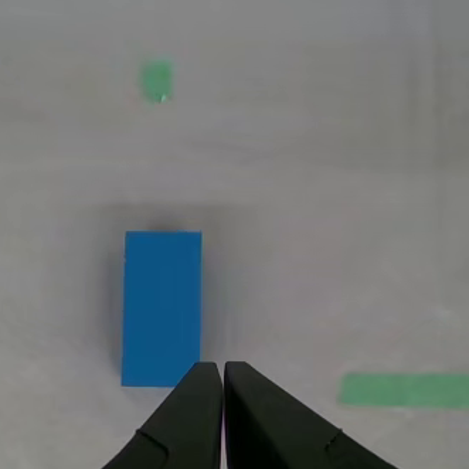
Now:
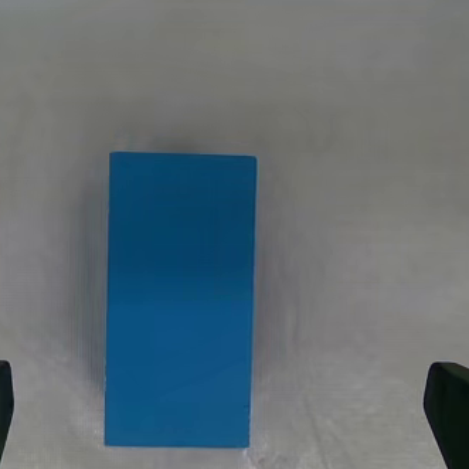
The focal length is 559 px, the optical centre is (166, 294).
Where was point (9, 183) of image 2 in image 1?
[65, 250]
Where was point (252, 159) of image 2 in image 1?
[199, 234]
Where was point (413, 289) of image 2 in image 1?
[300, 307]
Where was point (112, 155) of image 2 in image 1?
[126, 232]
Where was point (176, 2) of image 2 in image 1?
[160, 149]
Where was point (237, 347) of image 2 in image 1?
[192, 331]
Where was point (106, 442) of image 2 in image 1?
[122, 384]
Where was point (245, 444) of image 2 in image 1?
hidden
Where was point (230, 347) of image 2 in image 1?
[189, 331]
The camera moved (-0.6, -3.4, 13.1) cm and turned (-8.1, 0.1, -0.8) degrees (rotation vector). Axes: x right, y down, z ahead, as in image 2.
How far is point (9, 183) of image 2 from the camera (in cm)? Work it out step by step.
Match in image 1: (65, 250)
Lens distortion: small
Without the rotation = (65, 250) rotated by (8.1, -0.1, 0.8) degrees = (63, 168)
Parallax in x = 63 - 9 = 54 px
Pixels from centre = 63 - 166 = -103 px
Depth = (focal length × move right - pixels from centre × move ahead) / parallax = (559 × (-0.6) - (-103) × 13.1) / 54 = (-335.4 - (-1349.3)) / 54 = 1013.9 / 54 = 18.8 cm
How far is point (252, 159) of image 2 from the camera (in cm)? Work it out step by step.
Match in image 1: (199, 234)
Lens distortion: small
Without the rotation = (199, 234) rotated by (8.1, -0.1, 0.8) degrees = (200, 153)
Parallax in x = 200 - 252 = -52 px
Pixels from centre = 200 - 166 = 34 px
Depth = (focal length × move right - pixels from centre × move ahead) / parallax = (559 × (-0.6) - 34 × 13.1) / (-52) = (-335.4 - 445.4) / (-52) = -780.8 / (-52) = 15.0 cm
